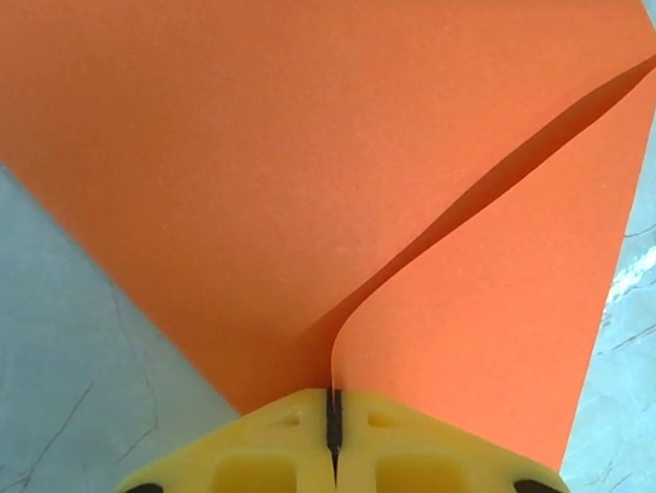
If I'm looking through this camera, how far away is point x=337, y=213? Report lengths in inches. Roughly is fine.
Roughly 3 in.
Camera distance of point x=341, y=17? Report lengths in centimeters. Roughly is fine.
About 8 cm.
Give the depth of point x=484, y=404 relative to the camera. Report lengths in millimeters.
Somewhere near 107 mm.
